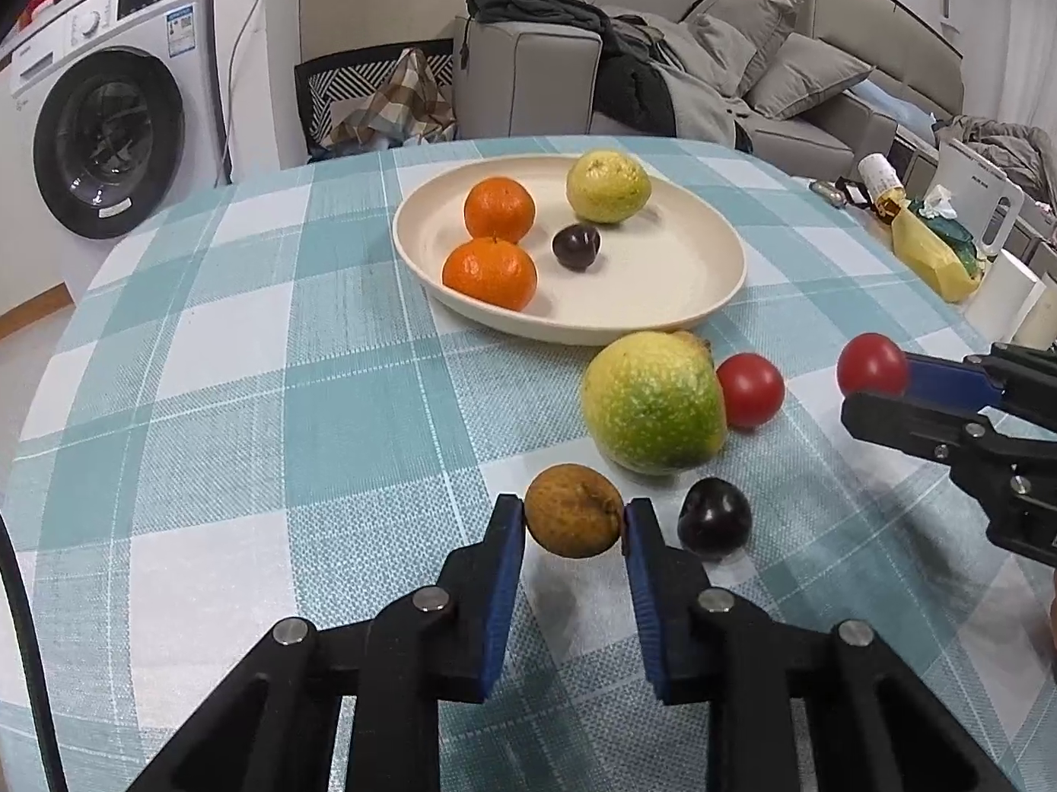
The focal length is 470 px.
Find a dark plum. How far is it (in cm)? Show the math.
Position in the image: (577, 246)
Edges: (557, 258), (600, 236)
Span in the image = √((600 - 557)² + (258 - 236)²) = 48 px
True span ≈ 3.1 cm
Depth = focal length · true span / span in the image = 470 · 3.1 / 48 = 30.4 cm
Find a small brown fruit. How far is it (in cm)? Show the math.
Position in the image: (575, 510)
Edges: (573, 463), (573, 558)
Span in the image = 558 - 463 = 95 px
True span ≈ 2.9 cm
Depth = focal length · true span / span in the image = 470 · 2.9 / 95 = 14.3 cm
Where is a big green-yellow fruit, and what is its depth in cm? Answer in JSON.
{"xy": [651, 404], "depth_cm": 17.5}
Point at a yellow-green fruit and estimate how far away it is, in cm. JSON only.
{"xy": [609, 187], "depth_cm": 31.6}
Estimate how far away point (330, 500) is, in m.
0.18
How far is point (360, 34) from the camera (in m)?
1.23
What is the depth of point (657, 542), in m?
0.10
